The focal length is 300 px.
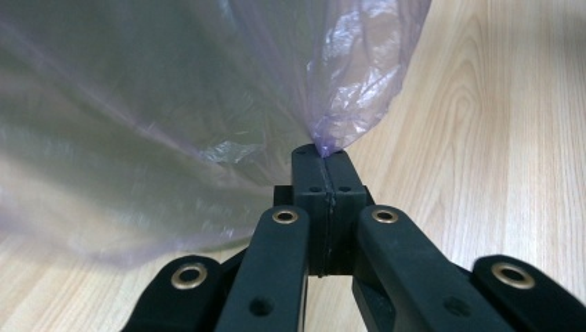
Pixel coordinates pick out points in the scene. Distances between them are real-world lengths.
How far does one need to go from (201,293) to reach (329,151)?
0.235ft

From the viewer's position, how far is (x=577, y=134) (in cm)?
21.7

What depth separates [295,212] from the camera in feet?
0.254

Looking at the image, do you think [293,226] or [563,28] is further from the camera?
[563,28]

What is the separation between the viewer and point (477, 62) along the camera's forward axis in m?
0.274

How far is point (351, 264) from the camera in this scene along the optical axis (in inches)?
3.46

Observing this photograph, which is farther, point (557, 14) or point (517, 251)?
point (557, 14)

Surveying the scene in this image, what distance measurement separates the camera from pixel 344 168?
9.9 centimetres

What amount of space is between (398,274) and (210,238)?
6.73 inches

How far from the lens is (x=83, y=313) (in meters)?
0.187

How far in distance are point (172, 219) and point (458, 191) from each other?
199 mm

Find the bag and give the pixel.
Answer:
(172,104)

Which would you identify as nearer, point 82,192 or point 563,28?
point 82,192

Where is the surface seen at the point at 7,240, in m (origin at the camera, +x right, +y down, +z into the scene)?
(-0.216, 0.056, 0.226)

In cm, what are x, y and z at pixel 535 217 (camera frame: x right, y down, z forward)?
(15.2, 3.2, 18.7)

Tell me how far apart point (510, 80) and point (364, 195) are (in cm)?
25.4

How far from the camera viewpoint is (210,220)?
207 mm

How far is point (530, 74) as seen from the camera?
258mm
